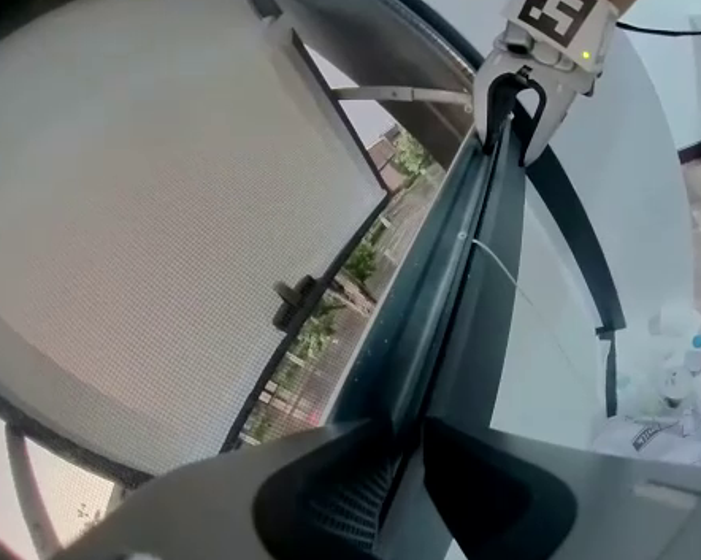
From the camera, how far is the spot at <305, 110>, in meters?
Depth: 0.507 meters.
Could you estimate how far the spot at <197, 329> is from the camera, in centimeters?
Roughly 36.6 centimeters from the viewpoint.
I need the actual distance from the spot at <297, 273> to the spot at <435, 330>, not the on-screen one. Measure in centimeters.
Somewhere around 40.2 centimeters.
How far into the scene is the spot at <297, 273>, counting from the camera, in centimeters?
Roughly 49.1 centimeters from the viewpoint.
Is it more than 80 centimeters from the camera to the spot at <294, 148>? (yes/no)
No.
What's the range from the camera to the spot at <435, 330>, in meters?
It's 0.122 meters away.
